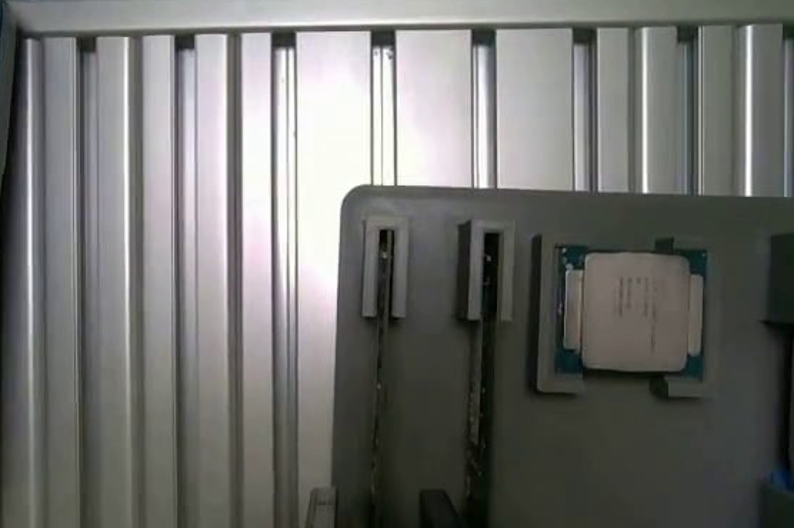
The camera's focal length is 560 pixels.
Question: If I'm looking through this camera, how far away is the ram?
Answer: 8.4 inches

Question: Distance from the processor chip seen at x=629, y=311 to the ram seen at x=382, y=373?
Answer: 3.6 inches

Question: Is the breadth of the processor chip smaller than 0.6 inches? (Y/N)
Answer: N

